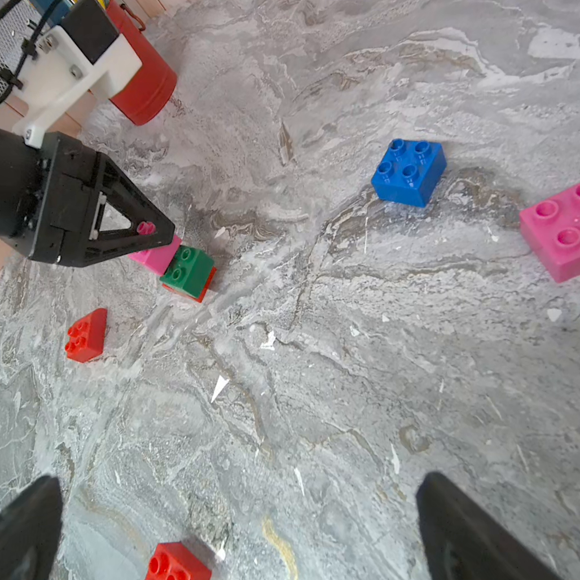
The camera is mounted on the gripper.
jaws-to-blue lego brick at (408, 171) translation: right: 100 mm / up: 40 mm / forward: 175 mm
the pink brick at (578, 228) distance along gripper axis: 102 mm
the pink brick at (578, 228) L/R of the jaws: right
